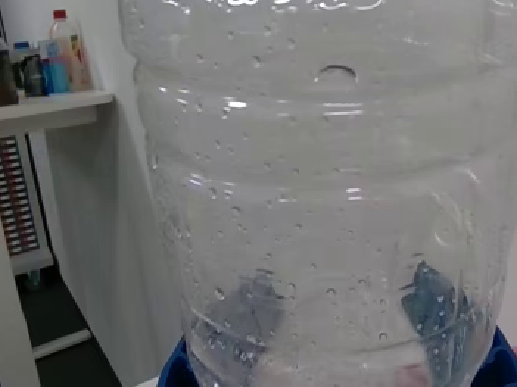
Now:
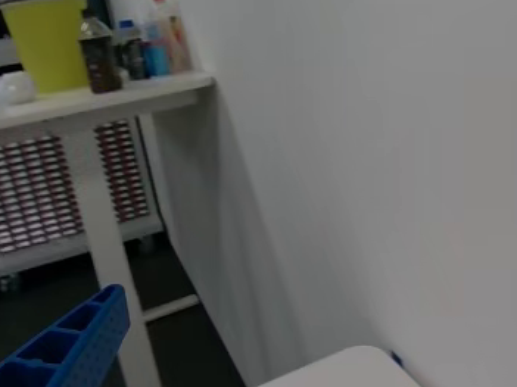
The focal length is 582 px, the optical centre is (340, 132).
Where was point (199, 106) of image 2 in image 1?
[98, 125]
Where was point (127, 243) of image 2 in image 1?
[17, 277]
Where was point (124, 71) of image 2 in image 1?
[21, 90]
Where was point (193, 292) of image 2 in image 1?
[85, 326]
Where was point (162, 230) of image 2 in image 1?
[53, 263]
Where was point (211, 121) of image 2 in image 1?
[110, 140]
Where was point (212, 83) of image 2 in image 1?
[113, 100]
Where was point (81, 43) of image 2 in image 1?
out of view
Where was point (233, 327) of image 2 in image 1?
[128, 355]
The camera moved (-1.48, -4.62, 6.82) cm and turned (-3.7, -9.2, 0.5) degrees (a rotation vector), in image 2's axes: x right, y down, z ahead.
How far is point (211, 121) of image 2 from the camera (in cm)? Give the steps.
In image 1: (110, 140)
Lens distortion: small
Without the rotation = (110, 140) rotated by (3.7, 9.2, -0.5) degrees = (212, 104)
Disparity in y = 104 − 121 = -17 px
Pixels from centre = 104 − 132 = -28 px
Depth = (focal length × move down − pixels from centre × move ahead) / disparity = (582 × (-4.62) − (-28) × 6.82) / (-17) = (-2688.84 − (-190.96)) / (-17) = -2497.88 / (-17) = 146.9 cm
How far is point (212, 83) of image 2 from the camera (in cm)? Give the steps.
In image 1: (113, 100)
Lens distortion: small
Without the rotation = (113, 100) rotated by (3.7, 9.2, -0.5) degrees = (214, 66)
Disparity in y = 66 − 83 = -17 px
Pixels from centre = 66 − 132 = -66 px
Depth = (focal length × move down − pixels from centre × move ahead) / disparity = (582 × (-4.62) − (-66) × 6.82) / (-17) = (-2688.84 − (-450.12)) / (-17) = -2238.72 / (-17) = 131.7 cm
